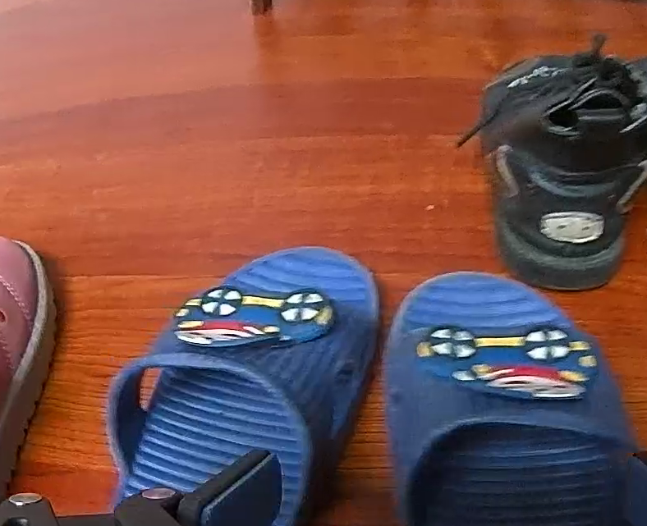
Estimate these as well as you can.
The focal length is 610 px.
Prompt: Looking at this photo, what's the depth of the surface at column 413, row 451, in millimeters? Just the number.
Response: 168

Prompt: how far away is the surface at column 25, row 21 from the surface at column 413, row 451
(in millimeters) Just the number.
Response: 636

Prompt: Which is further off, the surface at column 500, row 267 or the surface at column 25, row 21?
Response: surface at column 25, row 21

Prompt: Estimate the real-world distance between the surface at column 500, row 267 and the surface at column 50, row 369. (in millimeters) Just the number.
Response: 218

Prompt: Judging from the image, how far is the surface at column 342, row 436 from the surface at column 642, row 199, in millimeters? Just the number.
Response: 198

